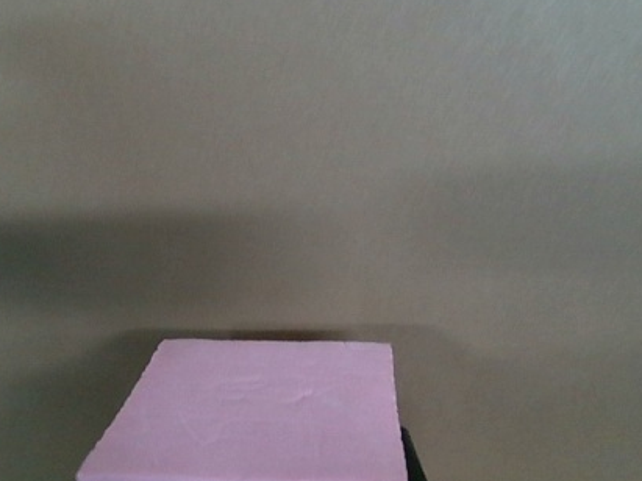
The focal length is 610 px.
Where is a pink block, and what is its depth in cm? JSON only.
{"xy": [244, 480], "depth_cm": 10.8}
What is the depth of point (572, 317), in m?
0.191
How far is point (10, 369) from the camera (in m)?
0.211
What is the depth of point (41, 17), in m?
0.186
